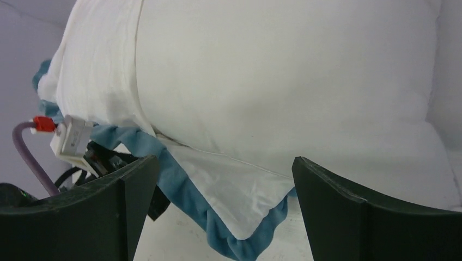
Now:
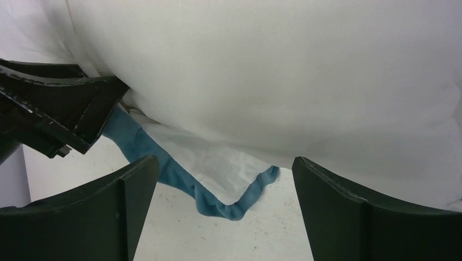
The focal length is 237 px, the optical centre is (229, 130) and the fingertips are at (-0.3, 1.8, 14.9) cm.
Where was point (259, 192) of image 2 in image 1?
[271, 233]
